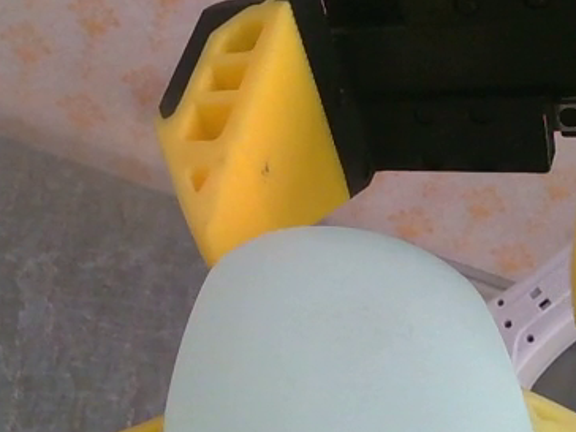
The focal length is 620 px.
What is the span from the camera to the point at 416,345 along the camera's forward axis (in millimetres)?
73

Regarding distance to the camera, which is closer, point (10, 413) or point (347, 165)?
point (347, 165)

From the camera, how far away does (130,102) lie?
2.443 ft

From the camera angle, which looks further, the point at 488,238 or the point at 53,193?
the point at 488,238

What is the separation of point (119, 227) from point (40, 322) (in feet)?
0.491

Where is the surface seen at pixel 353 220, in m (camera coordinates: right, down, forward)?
(0.084, 0.006, 0.791)

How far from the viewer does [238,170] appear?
0.125 metres

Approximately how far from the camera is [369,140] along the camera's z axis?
182 millimetres

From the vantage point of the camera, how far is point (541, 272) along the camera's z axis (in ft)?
1.440

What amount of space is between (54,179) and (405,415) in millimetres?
694

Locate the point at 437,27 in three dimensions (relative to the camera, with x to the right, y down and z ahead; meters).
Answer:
(0.038, -0.047, 0.153)

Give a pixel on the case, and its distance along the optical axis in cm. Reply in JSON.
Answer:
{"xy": [350, 421], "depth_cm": 6.6}

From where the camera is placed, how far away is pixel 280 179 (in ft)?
0.456

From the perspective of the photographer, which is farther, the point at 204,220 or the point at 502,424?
the point at 204,220

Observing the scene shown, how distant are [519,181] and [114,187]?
18.62 inches

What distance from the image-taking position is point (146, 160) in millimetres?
787

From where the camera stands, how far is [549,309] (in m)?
0.423

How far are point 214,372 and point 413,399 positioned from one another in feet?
0.073
